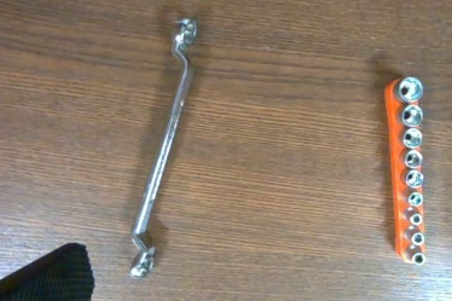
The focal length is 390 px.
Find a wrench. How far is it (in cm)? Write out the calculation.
Position in the image: (187, 25)
Opposite edges: (136, 276), (190, 20)
Apparent span = √((190 − 136)² + (276 − 20)²) = 262 px
Physical span ≈ 16.3 cm
Depth = focal length × physical span ÷ apparent span = 390 × 16.3 ÷ 262 = 24.3 cm
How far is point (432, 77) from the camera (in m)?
0.267
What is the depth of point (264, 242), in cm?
25.9
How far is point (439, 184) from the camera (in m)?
0.268
